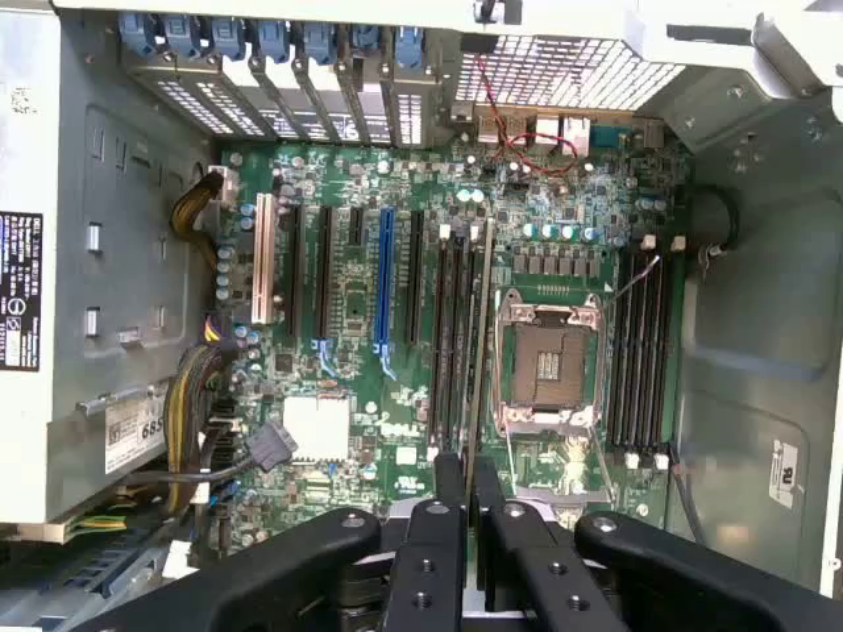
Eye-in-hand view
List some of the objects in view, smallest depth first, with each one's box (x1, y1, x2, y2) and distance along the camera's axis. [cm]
1. black yellow cable bundle: [165, 345, 229, 514], 27.7 cm
2. black yellow cable bundle: [170, 171, 224, 270], 28.3 cm
3. black cable connector: [245, 423, 298, 473], 28.8 cm
4. green motherboard: [213, 129, 689, 548], 35.6 cm

